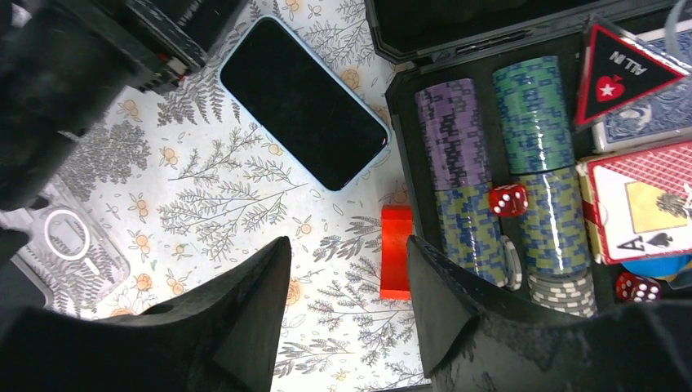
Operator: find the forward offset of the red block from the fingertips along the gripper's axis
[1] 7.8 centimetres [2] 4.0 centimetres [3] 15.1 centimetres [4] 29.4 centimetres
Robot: [1]
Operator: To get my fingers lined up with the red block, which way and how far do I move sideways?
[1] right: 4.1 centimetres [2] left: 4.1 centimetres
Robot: [1]
